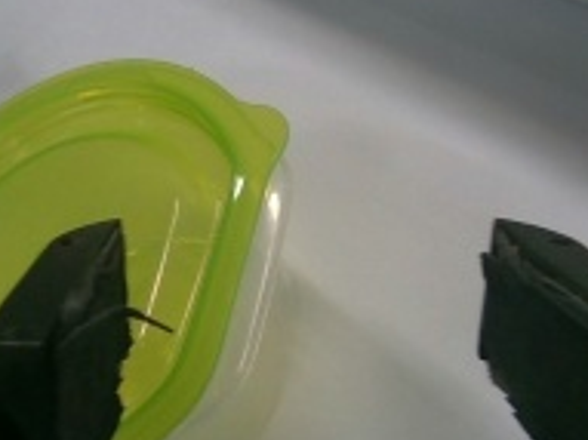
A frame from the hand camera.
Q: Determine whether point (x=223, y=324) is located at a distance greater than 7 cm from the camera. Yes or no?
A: Yes.
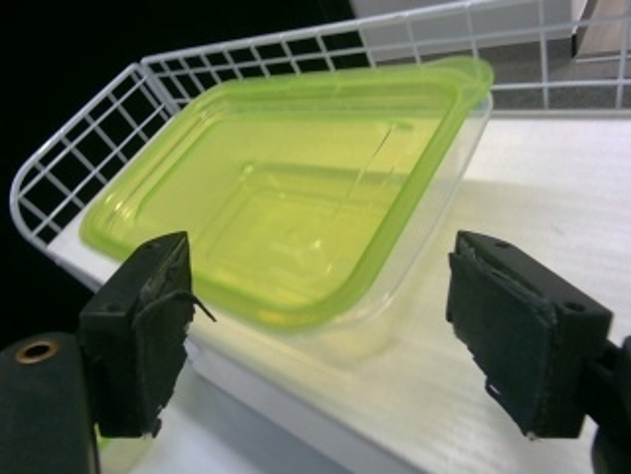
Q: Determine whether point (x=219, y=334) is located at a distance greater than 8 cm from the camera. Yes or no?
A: Yes.
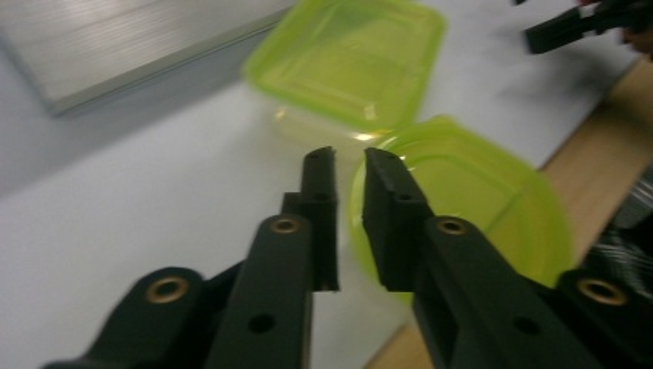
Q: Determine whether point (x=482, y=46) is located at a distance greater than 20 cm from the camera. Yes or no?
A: Yes.
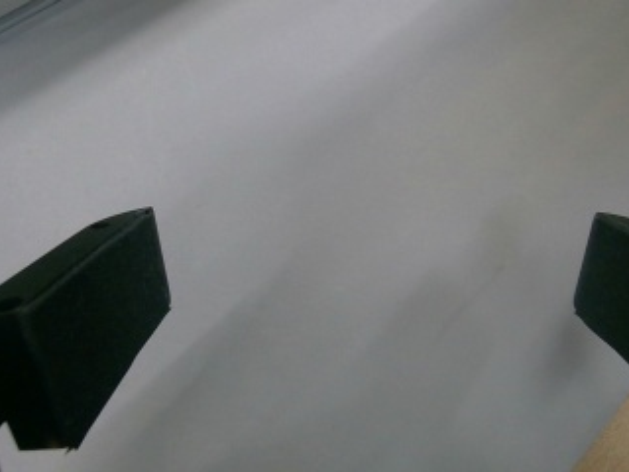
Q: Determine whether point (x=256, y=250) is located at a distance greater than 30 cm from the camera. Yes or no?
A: No.
